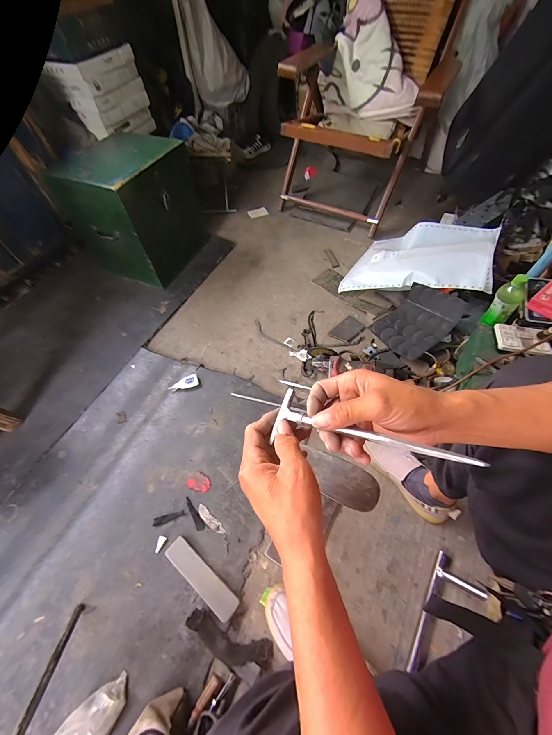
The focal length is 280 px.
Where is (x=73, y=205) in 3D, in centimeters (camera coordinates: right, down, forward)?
(-60.0, -47.9, 82.4)

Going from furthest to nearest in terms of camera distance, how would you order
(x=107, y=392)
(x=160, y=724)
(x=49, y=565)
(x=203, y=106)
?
1. (x=203, y=106)
2. (x=107, y=392)
3. (x=49, y=565)
4. (x=160, y=724)

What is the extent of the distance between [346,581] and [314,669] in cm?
47.4

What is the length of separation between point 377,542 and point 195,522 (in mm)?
415

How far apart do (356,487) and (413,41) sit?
1.161 m

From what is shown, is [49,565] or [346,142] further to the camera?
[346,142]

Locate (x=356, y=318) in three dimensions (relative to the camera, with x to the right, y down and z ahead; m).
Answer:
(0.286, -0.175, 0.994)

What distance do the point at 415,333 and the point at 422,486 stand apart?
1.535 ft

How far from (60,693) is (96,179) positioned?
1.127 metres

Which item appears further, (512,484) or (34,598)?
(34,598)

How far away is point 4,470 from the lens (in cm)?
69.4

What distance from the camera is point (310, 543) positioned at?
23.7 cm

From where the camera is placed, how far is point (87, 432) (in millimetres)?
757

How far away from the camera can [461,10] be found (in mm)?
658

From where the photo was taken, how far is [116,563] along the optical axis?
601 mm

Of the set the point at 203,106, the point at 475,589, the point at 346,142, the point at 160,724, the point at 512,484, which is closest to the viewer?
the point at 512,484

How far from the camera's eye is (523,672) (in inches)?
10.71

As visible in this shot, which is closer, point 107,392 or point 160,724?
point 160,724

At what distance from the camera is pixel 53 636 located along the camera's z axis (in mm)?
538

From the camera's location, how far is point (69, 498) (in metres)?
0.676

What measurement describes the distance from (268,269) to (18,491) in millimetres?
1026

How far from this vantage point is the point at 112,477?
2.306ft

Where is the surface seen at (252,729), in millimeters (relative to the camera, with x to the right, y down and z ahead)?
(-18, 279, 214)
